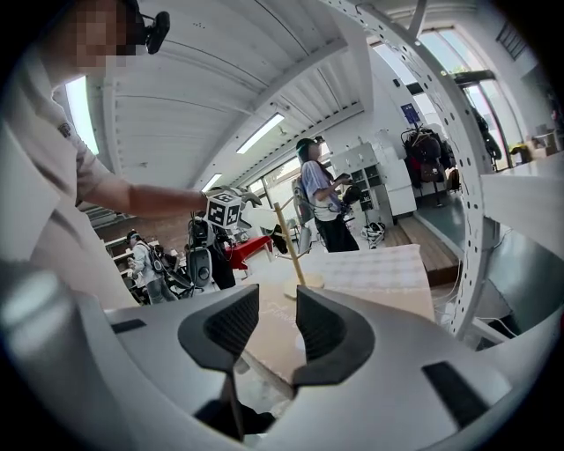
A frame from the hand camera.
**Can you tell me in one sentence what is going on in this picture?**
A wide-angle view past a gripper's dark jaws shows a bright workshop with several people, one reaching across with a black-and-white patterned cube by their hand.

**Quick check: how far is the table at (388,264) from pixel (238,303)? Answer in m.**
About 0.53 m, straight-line.

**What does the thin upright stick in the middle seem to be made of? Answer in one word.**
Wood

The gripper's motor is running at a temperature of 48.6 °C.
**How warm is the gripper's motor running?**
48.6 °C

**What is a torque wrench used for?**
Tightening bolts to a set torque

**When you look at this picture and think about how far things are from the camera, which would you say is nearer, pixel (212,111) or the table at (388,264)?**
The table at (388,264), I think.

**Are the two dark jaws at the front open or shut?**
The jaws are open, with a gap between them.

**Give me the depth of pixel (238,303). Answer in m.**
That's 0.08 m.

